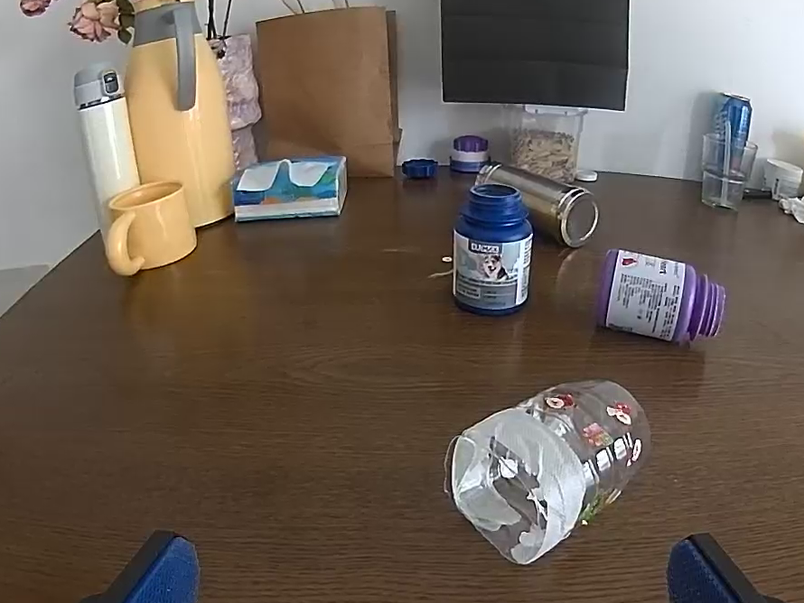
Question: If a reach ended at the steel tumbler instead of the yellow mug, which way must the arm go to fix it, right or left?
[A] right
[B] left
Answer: B

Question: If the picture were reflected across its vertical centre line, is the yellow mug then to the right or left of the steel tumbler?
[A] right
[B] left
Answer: A

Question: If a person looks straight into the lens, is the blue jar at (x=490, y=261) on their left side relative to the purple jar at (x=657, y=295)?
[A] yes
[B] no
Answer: B

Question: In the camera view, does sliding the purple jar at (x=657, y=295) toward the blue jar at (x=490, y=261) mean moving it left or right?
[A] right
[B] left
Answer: B

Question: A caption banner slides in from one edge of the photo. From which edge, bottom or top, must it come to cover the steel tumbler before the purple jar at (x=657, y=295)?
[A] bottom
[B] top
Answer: B

